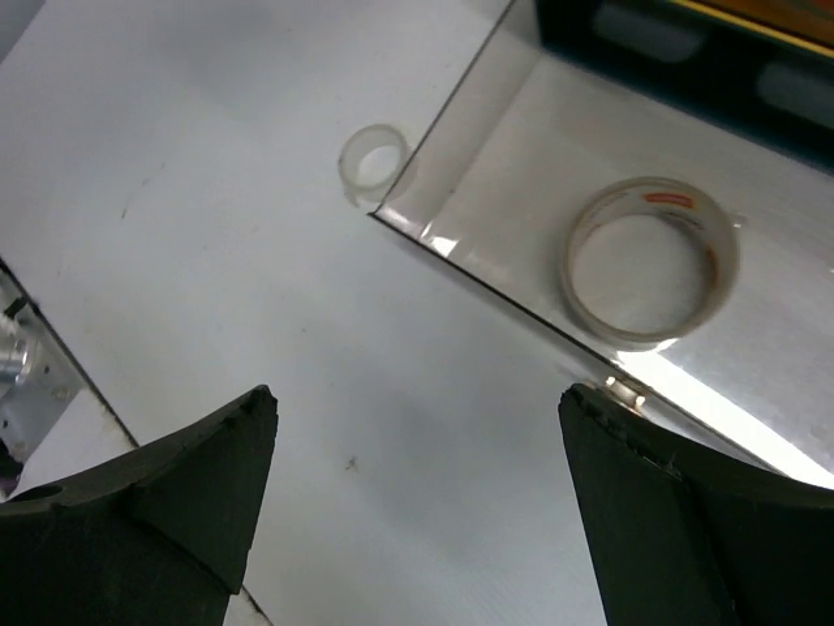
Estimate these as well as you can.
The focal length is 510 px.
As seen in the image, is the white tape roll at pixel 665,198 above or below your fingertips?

above

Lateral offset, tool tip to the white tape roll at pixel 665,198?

0.133 meters right

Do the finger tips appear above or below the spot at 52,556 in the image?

above

